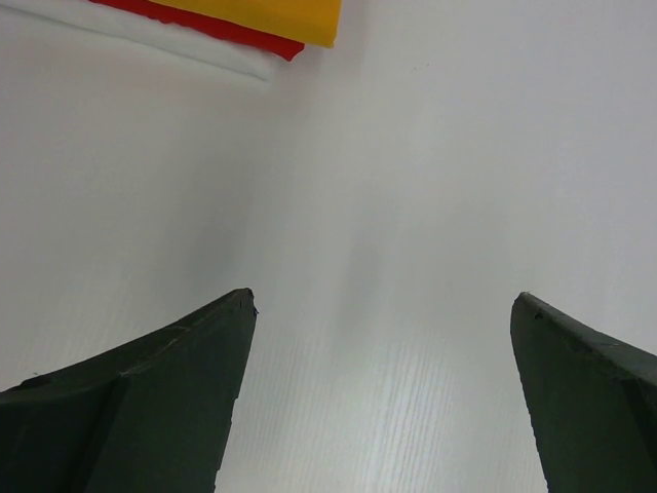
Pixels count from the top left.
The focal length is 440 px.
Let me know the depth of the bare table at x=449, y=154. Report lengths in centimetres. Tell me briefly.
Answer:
The camera is separated from the bare table at x=449, y=154 by 37.1 cm.
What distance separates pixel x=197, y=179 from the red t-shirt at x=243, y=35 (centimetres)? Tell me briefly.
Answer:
The Euclidean distance from pixel x=197, y=179 to the red t-shirt at x=243, y=35 measures 10.4 cm.
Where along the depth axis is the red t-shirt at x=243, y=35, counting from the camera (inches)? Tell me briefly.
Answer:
The camera is separated from the red t-shirt at x=243, y=35 by 12.1 in.
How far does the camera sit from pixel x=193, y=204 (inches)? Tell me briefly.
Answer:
Relative to the camera, pixel x=193, y=204 sits at a depth of 12.9 in.
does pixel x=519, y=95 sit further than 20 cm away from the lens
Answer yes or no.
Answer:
Yes
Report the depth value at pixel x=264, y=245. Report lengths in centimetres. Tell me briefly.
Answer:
The estimated depth of pixel x=264, y=245 from the camera is 33.2 cm.
